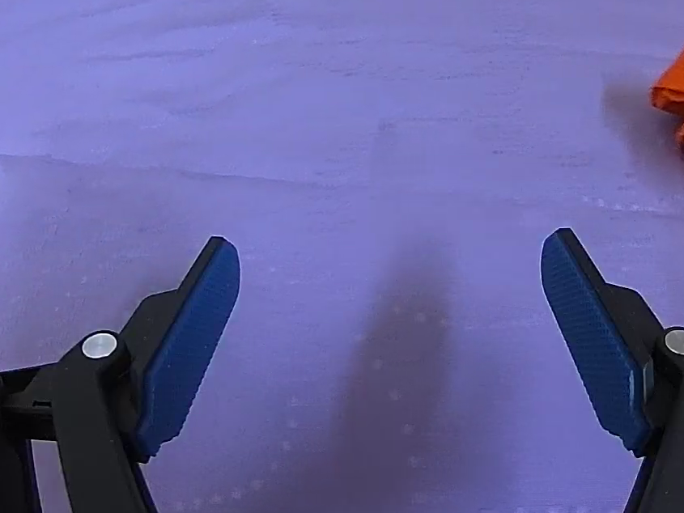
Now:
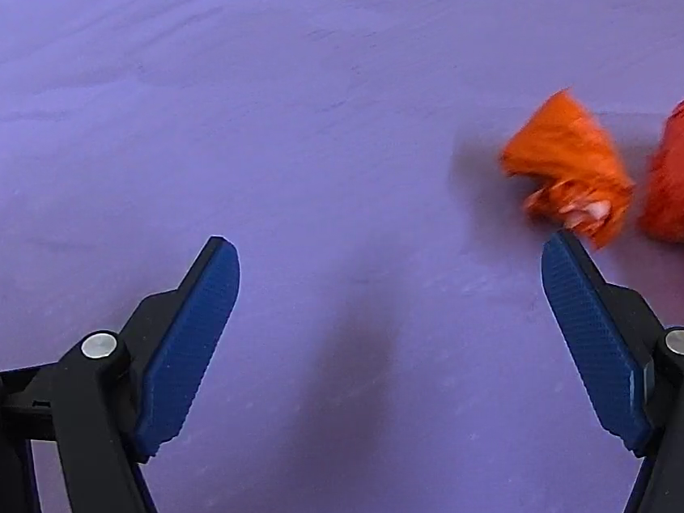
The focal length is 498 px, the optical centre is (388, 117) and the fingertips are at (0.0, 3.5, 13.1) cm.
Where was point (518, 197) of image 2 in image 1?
[670, 128]
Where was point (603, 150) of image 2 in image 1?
out of view
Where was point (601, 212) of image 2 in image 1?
out of view
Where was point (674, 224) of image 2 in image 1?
out of view
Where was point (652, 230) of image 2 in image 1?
out of view
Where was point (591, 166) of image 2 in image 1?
out of view
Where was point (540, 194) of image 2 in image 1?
out of view
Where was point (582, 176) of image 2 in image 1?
out of view
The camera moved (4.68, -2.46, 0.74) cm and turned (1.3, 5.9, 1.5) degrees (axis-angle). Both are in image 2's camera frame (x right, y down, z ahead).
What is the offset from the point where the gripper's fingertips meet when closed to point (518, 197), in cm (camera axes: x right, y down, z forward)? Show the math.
In image 1: (670, 128)
Lens distortion: too large to triangulate
Depth by eye ≈ 19.5 cm
Right of the camera ≈ 5.3 cm
Down from the camera ≈ 3.2 cm
Offset = (right, down, depth) − fingertips = (5.3, 3.2, 19.5) − (0.0, 3.5, 13.1) = (5.3, -0.3, 6.4) cm
If I closed now, would that point be between the fingertips? no
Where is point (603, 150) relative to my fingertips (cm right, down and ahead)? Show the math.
In image 1: out of view, so can't triangulate
Depth by eye ≈ 16.6 cm
Right of the camera ≈ 7.7 cm
Down from the camera ≈ 1.2 cm
Offset = (right, down, depth) − fingertips = (7.7, 1.2, 16.6) − (0.0, 3.5, 13.1) = (7.7, -2.3, 3.5) cm
If I closed now, would that point be between the fingertips? no
